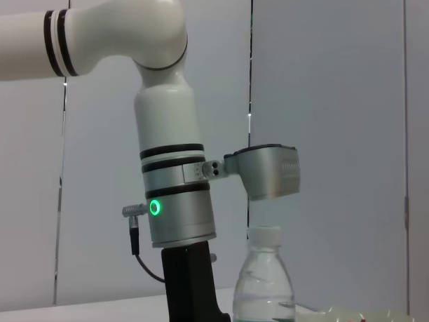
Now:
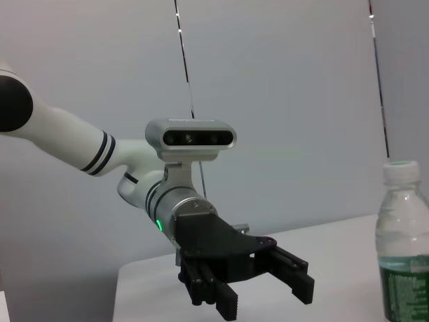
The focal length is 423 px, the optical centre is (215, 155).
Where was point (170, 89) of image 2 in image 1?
[42, 126]
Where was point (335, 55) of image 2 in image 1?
[214, 129]
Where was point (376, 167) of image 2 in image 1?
[236, 241]
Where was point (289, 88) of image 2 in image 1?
hidden
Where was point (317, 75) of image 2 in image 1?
hidden
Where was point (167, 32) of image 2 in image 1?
hidden
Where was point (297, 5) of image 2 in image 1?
[187, 76]
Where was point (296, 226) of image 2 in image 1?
[150, 294]
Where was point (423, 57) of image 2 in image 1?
[287, 146]
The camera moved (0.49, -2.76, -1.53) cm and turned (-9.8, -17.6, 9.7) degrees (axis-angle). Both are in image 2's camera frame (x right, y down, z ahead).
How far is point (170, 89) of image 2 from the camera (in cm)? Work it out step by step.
Same point in image 1: (42, 126)
Lens distortion: small
Corrected for the turn = (42, 126) rotated by (9.8, 17.6, -9.7) degrees = (170, 74)
Shift in y = 74 - 89 = -15 px
Pixels from centre = 74 - 155 = -81 px
Depth = (focal length * move down - pixels from centre * move ahead) / shift = (423 * (-2.76) - (-81) * (-1.53)) / (-15) = (-1167.48 - 123.93) / (-15) = -1291.41 / (-15) = 86.1 cm
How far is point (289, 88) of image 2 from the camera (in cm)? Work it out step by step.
Same point in image 1: hidden, so can't triangulate
Depth: about 88.9 cm
